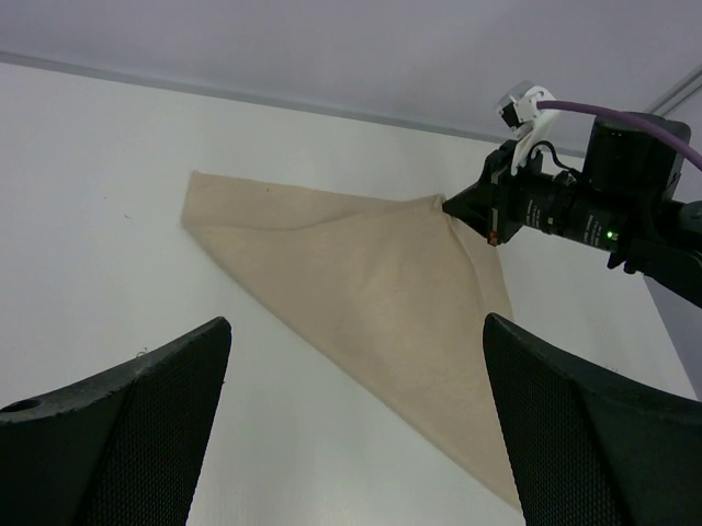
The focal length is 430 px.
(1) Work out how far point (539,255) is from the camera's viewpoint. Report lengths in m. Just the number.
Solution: 0.753
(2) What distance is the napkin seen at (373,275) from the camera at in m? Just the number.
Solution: 0.615
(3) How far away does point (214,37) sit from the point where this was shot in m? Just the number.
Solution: 0.598
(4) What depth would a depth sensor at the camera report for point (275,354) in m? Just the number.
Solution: 0.522
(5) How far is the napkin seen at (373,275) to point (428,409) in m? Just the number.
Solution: 0.194
